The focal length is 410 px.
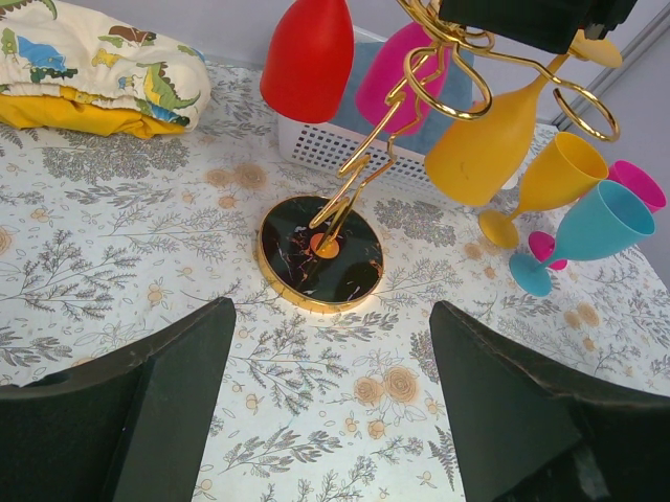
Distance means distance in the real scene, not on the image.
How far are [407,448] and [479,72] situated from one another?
71.2cm

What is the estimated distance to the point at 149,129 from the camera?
0.491m

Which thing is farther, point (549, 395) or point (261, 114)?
point (261, 114)

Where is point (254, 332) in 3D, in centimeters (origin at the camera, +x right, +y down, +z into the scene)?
(-8.4, 7.7, 41.4)

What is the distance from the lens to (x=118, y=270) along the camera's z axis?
0.399 metres

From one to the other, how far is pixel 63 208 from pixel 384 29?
1.823 ft

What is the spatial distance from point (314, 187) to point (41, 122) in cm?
31.9

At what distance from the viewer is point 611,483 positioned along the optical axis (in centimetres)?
5.6

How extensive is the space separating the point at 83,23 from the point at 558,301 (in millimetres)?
750

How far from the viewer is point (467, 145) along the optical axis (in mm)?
376

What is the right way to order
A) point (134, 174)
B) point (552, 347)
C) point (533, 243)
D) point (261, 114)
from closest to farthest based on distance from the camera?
1. point (134, 174)
2. point (552, 347)
3. point (261, 114)
4. point (533, 243)

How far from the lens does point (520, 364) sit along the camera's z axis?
0.287 ft

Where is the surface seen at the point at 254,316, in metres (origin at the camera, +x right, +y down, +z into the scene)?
(-0.086, 0.062, 0.423)

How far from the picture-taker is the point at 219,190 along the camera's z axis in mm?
495

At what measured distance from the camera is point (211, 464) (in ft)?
1.109

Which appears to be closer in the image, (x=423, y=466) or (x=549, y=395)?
(x=549, y=395)

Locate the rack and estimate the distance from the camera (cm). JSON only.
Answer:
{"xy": [319, 251], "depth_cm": 47.0}

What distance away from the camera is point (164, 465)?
9.1 cm
